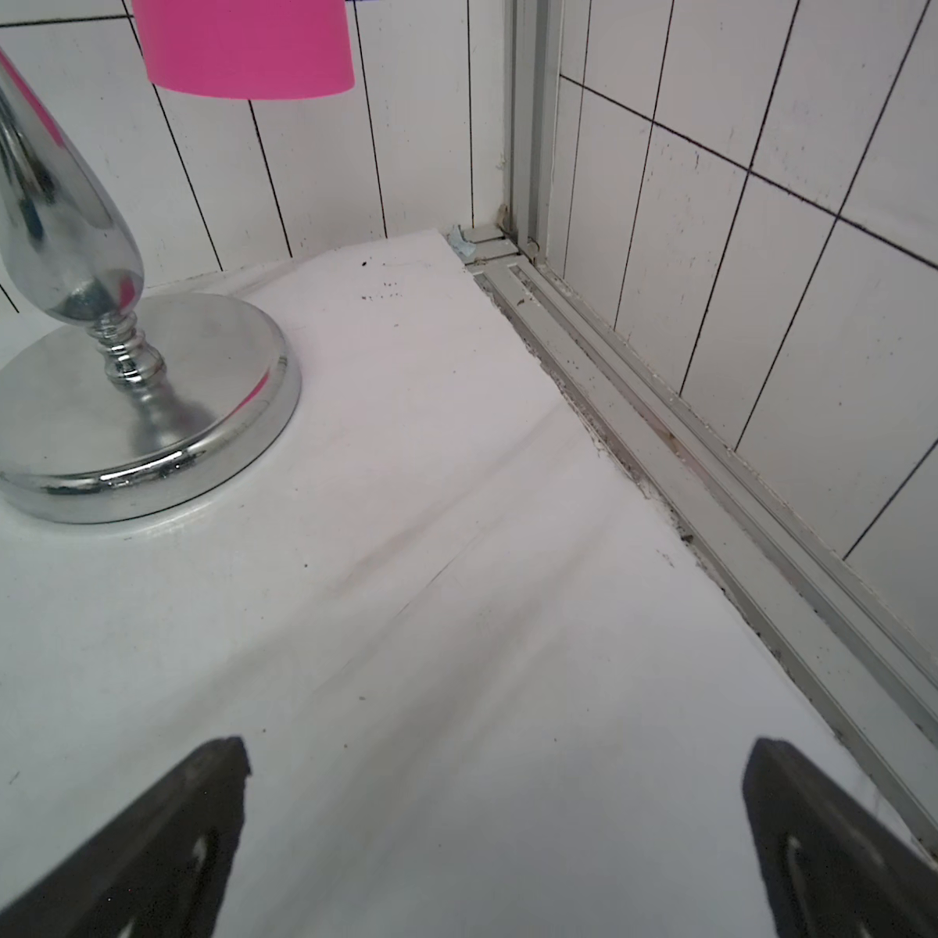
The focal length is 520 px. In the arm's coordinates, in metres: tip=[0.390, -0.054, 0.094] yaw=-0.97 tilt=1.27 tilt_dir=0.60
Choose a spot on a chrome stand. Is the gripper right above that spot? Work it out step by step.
Chrome stand: pixel (102, 441)
Going straight down, the gripper lands at: (500, 873)
Gap right in the image ≈ -0.180 m
Gap up in the image ≈ 0.143 m
Image right, in the arm's axes = (cos(yaw), sin(yaw)) = (cos(-0.97), sin(-0.97)) = (0.565, -0.825)
Image up, in the arm's axes = (-sin(yaw), cos(yaw)) = (0.825, 0.565)
Move = gap right × image right + gap up × image up = -0.180 × (0.565, -0.825) + 0.143 × (0.825, 0.565) = (0.016, 0.229) m
Goal = tip + move = (0.390, -0.054) + (0.016, 0.229) = (0.406, 0.175) m
Length of the move = √(0.016² + 0.229²) = 0.230 m
Lined up (within 0.02 m)? 0.230 ≥ 0.02, so no
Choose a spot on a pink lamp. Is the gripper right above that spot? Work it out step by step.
Pink lamp: pixel (269, 50)
Going straight down, the gripper lands at: (500, 873)
Gap right in the image ≈ -0.089 m
Gap up in the image ≈ 0.213 m
Image right, in the arm's axes = (cos(yaw), sin(yaw)) = (cos(-0.97), sin(-0.97)) = (0.565, -0.825)
Image up, in the arm's axes = (-sin(yaw), cos(yaw)) = (0.825, 0.565)
Move = gap right × image right + gap up × image up = -0.089 × (0.565, -0.825) + 0.213 × (0.825, 0.565) = (0.125, 0.194) m
Goal = tip + move = (0.390, -0.054) + (0.125, 0.194) = (0.515, 0.140) m
Length of the move = √(0.125² + 0.194²) = 0.231 m
Lined up (within 0.02 m)? 0.231 ≥ 0.02, so no
